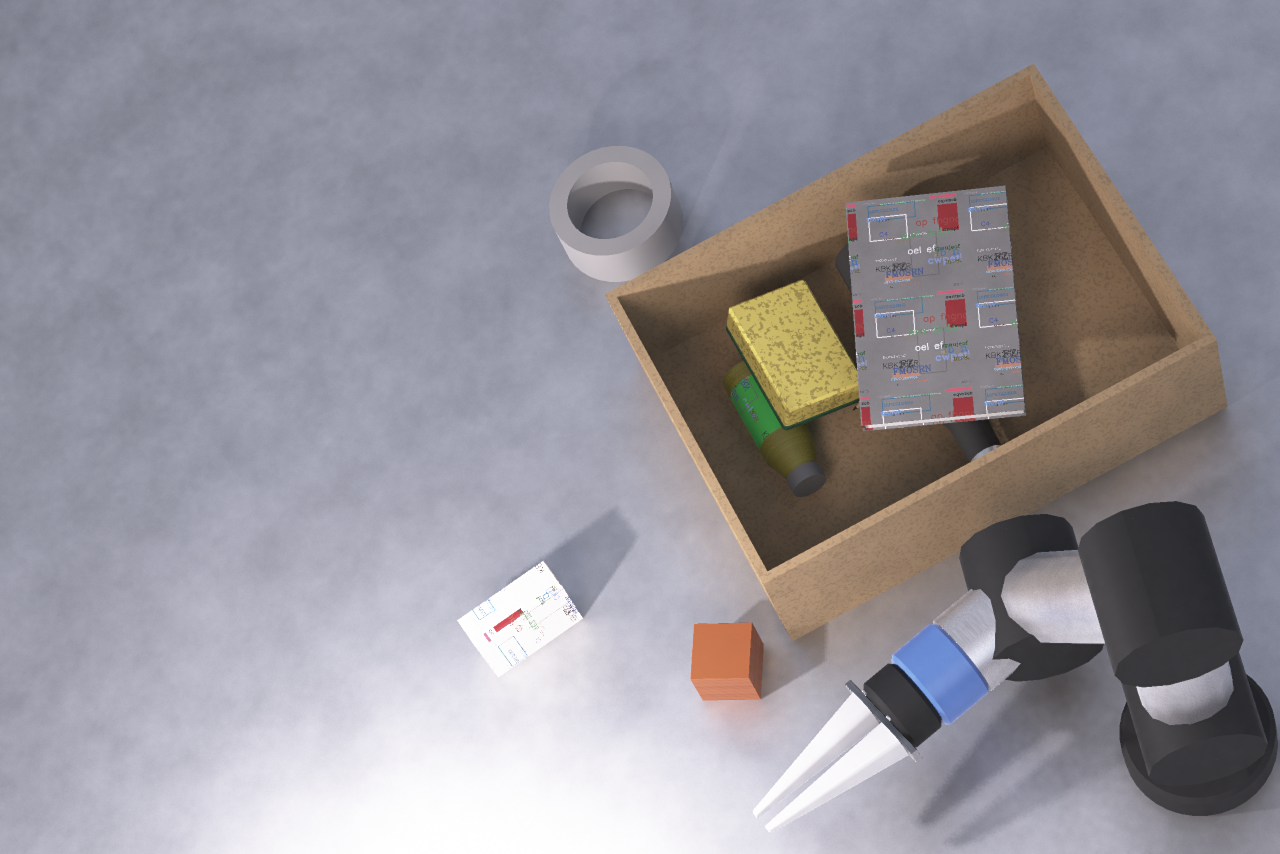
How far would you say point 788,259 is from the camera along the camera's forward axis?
2742mm

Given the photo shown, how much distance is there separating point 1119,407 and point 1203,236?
0.230 m

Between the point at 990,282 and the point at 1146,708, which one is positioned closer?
the point at 1146,708

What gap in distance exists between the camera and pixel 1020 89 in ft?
8.813

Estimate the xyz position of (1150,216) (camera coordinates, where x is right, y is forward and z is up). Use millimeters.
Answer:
(427, 2728, 176)

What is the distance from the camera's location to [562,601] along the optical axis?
8.685ft

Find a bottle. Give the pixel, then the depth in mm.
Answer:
(772,438), 2669 mm

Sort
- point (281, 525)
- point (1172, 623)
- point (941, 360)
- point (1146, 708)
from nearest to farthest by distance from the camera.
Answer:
point (1172, 623), point (1146, 708), point (941, 360), point (281, 525)

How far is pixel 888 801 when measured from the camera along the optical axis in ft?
8.395

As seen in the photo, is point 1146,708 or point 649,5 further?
point 649,5

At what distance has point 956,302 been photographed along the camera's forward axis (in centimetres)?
261.8

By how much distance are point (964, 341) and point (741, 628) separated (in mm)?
290

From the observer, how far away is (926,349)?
8.567 ft

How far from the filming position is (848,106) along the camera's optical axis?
2843 mm

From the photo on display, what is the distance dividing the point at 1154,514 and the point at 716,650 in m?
0.480

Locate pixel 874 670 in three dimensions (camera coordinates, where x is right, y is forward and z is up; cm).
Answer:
(18.8, 260.9, -19.5)

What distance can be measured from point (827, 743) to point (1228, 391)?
0.457m

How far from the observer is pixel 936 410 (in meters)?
2.595
